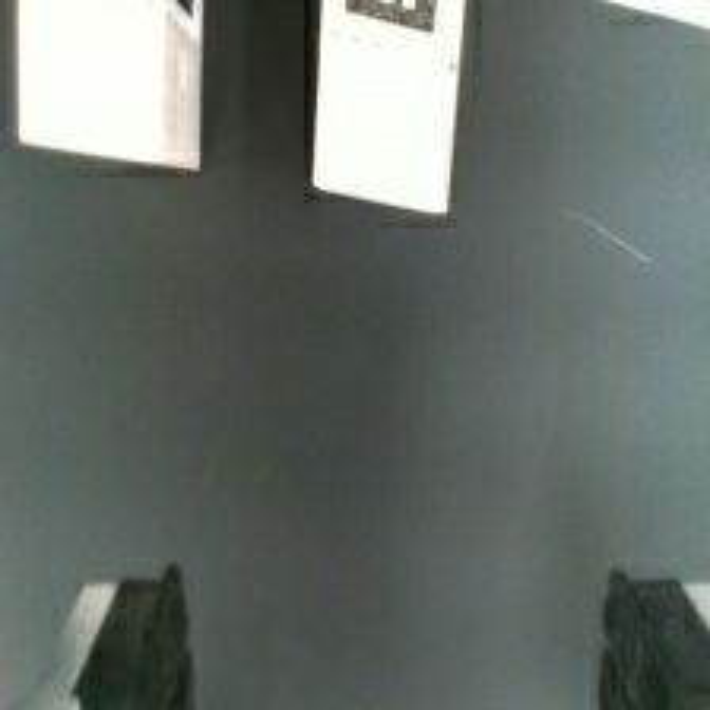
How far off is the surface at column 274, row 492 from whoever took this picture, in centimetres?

15.1 centimeters

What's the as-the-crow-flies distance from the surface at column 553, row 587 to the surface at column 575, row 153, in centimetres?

7.4 centimeters

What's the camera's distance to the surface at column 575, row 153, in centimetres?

14.4 centimeters

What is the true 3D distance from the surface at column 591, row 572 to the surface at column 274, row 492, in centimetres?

9.8 centimeters

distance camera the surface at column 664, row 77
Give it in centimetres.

14.2 centimeters

